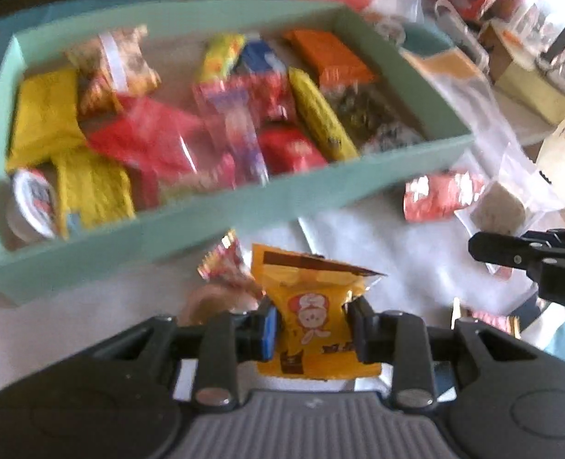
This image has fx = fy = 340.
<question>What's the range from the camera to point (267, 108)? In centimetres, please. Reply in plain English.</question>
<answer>Point (267, 108) is at a depth of 26.0 centimetres.</answer>
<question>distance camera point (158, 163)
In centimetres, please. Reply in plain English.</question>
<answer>In camera coordinates, point (158, 163) has a depth of 20.9 centimetres.</answer>
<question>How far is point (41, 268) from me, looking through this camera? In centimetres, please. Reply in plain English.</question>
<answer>The depth of point (41, 268) is 14.6 centimetres.</answer>
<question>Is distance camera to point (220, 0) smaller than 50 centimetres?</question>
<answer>yes</answer>
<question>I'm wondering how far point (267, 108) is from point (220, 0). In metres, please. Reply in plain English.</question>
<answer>Measured in 3D, the distance from point (220, 0) to point (267, 108) is 0.148 metres.</answer>
